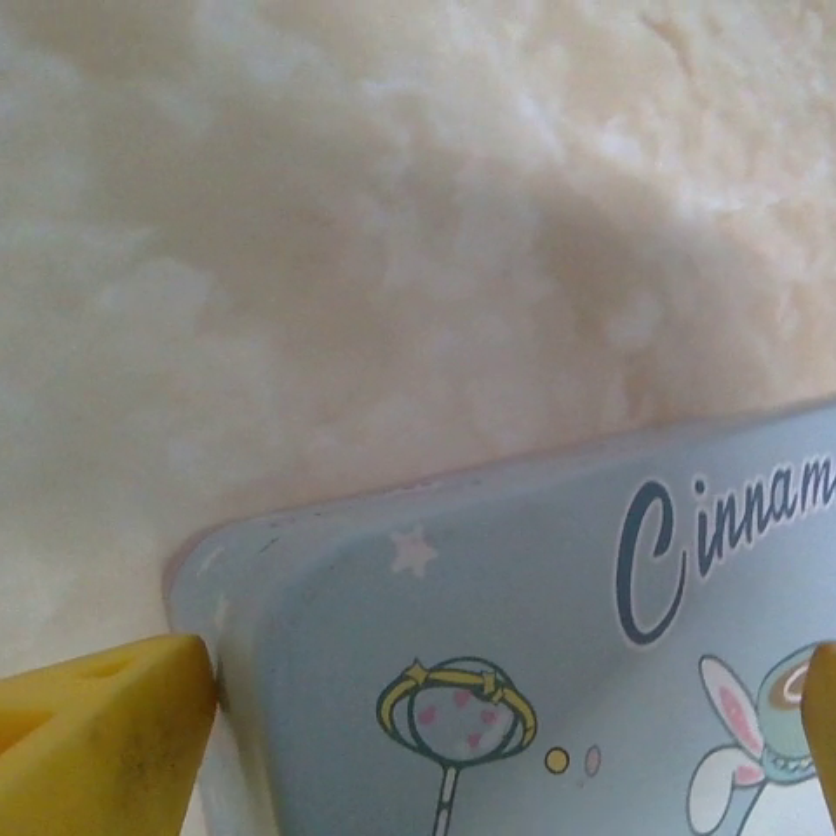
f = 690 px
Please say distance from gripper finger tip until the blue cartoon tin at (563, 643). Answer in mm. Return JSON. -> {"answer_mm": 9}
